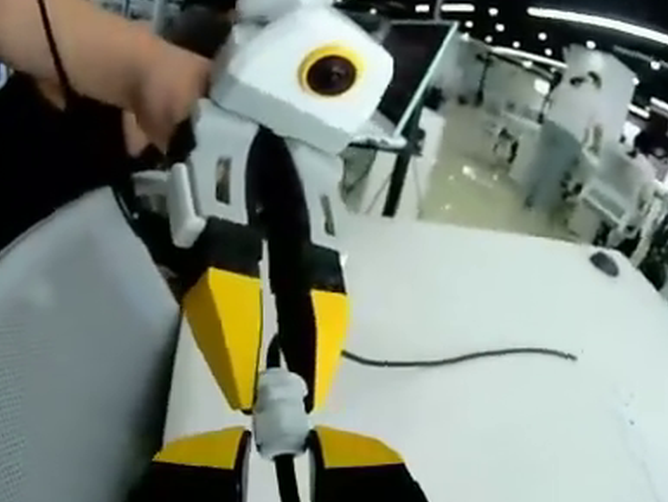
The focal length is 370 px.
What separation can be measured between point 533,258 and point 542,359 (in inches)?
12.65

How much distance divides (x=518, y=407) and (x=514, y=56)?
604.4 centimetres

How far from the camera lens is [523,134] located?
147.26 inches

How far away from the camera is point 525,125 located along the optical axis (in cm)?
371.3

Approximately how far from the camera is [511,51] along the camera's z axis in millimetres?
4784

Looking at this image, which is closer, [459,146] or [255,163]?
[255,163]

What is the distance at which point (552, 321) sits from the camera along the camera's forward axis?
537 mm

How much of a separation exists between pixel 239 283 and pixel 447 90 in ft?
19.700

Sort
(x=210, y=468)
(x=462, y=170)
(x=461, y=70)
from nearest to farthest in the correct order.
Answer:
(x=210, y=468)
(x=462, y=170)
(x=461, y=70)

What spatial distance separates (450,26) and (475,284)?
1.396 feet

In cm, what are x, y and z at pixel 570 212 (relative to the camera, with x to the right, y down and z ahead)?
(238.4, -37.5, 308.8)

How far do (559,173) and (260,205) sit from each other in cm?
376.8

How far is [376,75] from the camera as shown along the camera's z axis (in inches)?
5.86

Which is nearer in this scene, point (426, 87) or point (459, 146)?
point (426, 87)

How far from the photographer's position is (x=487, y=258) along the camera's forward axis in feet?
2.167

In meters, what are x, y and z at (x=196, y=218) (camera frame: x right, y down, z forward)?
(-0.048, -0.011, 0.122)

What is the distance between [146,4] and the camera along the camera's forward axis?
216.8cm

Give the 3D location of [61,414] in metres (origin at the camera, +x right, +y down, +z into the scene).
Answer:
(-0.200, 0.128, 0.200)

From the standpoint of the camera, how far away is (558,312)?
1.836 ft

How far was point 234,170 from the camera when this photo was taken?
13.9cm

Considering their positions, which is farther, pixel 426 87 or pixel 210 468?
pixel 426 87

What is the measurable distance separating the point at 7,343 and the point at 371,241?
533mm

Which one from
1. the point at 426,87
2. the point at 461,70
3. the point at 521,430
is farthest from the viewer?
the point at 461,70
